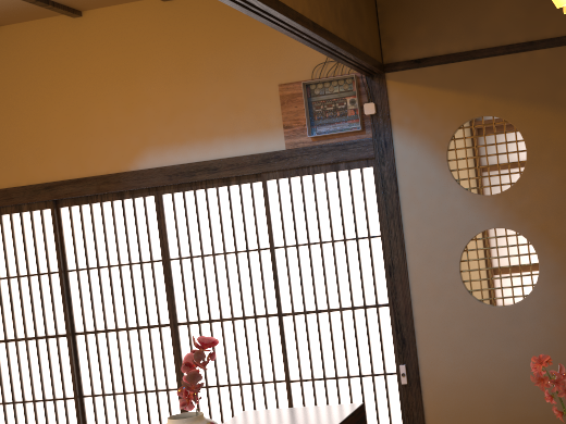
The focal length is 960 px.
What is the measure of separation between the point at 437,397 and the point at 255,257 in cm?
273

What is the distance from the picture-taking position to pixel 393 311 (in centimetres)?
520

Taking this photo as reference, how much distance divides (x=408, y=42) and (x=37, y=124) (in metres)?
2.27

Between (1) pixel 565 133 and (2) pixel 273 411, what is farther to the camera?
(1) pixel 565 133

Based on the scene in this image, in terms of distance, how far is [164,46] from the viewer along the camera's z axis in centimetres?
561

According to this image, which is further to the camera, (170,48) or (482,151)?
(482,151)

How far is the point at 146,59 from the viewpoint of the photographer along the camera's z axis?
5.65 m

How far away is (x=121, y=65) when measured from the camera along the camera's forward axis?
5.70 m

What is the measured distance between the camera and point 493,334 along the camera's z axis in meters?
5.04

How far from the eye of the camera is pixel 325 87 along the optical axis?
5.30 meters

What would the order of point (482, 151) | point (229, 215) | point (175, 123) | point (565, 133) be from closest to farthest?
point (565, 133) → point (175, 123) → point (229, 215) → point (482, 151)

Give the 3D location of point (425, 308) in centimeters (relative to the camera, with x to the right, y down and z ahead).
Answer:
(77, 52, 516)

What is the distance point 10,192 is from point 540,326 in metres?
3.21

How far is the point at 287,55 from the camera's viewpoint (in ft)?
17.7

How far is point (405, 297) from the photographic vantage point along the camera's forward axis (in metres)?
5.18

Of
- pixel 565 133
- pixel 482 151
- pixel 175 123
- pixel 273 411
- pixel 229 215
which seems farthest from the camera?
pixel 482 151

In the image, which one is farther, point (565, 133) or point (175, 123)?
point (175, 123)

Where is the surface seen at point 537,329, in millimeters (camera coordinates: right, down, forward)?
(1336, 621, 4966)

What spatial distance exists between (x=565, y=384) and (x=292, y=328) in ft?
14.4

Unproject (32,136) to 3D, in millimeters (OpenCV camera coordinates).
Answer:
(-1477, -444, 5896)

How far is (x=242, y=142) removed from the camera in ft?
18.0

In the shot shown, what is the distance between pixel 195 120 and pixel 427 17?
1428mm

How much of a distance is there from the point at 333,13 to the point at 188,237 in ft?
6.03
